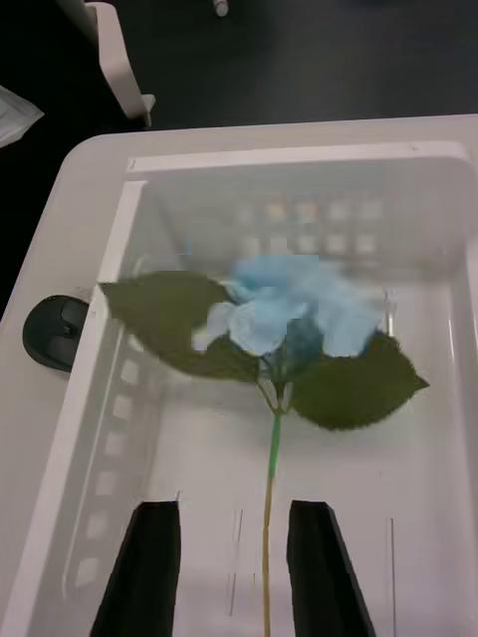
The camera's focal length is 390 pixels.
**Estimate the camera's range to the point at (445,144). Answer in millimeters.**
approx. 257 mm

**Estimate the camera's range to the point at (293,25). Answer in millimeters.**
approx. 1694 mm

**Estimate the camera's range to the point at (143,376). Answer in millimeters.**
approx. 305 mm

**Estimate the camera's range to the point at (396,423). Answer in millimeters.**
approx. 298 mm

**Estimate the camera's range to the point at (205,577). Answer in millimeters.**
approx. 279 mm

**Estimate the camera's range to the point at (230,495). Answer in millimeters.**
approx. 299 mm

